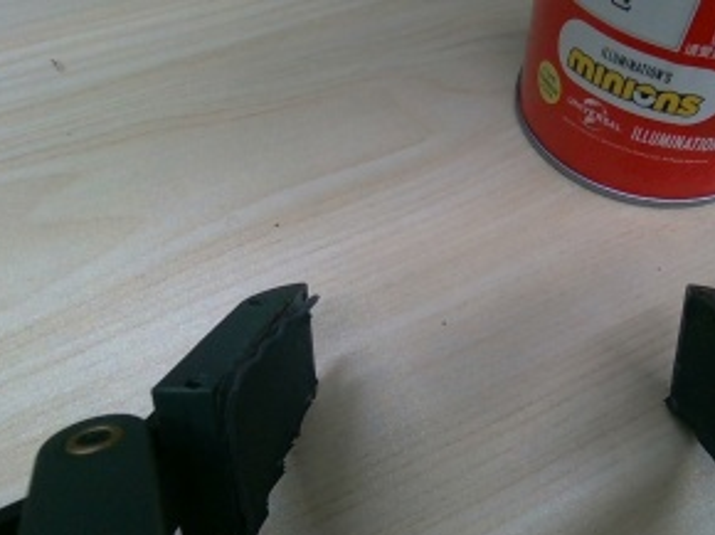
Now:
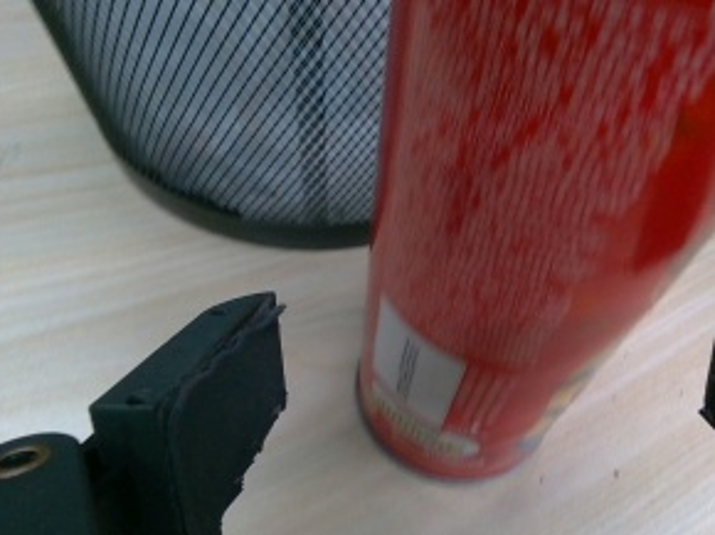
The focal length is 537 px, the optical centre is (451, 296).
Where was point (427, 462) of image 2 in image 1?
[634, 159]
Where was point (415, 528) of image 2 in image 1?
[618, 253]
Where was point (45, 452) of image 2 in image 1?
on the gripper
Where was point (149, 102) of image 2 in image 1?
out of view
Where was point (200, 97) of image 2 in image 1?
out of view
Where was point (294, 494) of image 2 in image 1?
[455, 217]
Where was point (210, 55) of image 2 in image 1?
out of view
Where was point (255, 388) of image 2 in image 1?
on the gripper
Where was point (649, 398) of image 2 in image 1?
out of view
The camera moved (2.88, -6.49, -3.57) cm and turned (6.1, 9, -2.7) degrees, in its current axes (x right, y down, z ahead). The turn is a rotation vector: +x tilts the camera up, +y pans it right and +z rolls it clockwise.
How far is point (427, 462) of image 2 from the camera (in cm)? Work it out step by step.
In image 1: (634, 159)
Lens distortion: small
Without the rotation = (634, 159) rotated by (-6.1, -9, 2.7) degrees = (546, 229)
Parallax in y = 229 − 462 = -233 px
Pixels from centre = 229 − 296 = -67 px
Depth = (focal length × move down − pixels from centre × move ahead) ÷ parallax = (537 × (-6.49) − (-67) × (-3.57)) ÷ (-233) = (-3485.13 − 239.19) ÷ (-233) = -3724.32 ÷ (-233) = 16.0 cm
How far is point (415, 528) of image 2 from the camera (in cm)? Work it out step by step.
In image 1: (618, 253)
Lens distortion: small
Without the rotation = (618, 253) rotated by (-6.1, -9, 2.7) degrees = (529, 317)
Parallax in y = 317 − 528 = -211 px
Pixels from centre = 317 − 296 = 21 px
Depth = (focal length × move down − pixels from centre × move ahead) ÷ parallax = (537 × (-6.49) − 21 × (-3.57)) ÷ (-211) = (-3485.13 − (-74.97)) ÷ (-211) = -3410.16 ÷ (-211) = 16.2 cm
